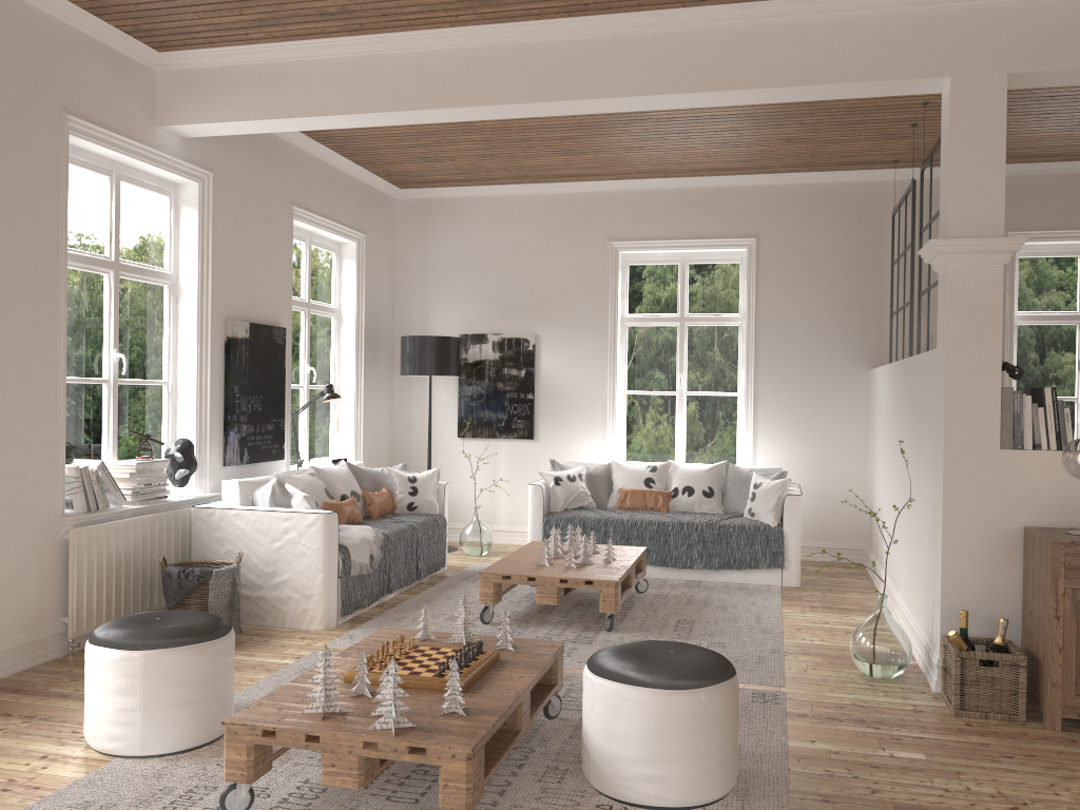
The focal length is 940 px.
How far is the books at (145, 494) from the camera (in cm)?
511.8
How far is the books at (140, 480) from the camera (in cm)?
512.0
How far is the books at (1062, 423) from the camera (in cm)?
412.3
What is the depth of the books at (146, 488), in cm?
512.2
